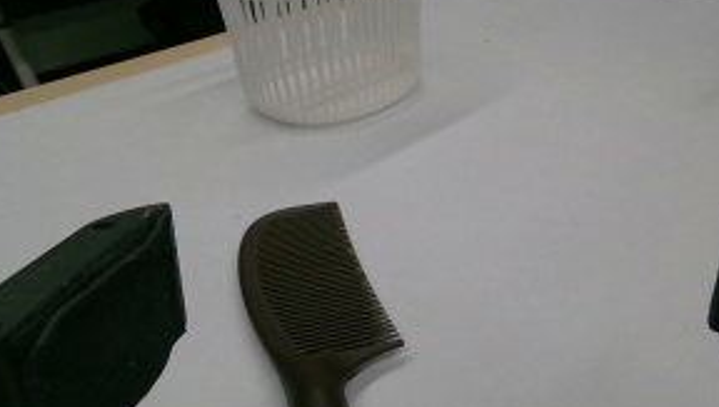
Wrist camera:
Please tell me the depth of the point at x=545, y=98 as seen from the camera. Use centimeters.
Approximately 36.6 cm
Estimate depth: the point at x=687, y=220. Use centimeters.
Approximately 24.9 cm
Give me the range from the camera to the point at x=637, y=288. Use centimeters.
Approximately 21.7 cm
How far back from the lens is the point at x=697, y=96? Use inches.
Approximately 14.0 in
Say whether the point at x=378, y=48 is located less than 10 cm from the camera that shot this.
No
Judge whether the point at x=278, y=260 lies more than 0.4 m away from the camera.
No
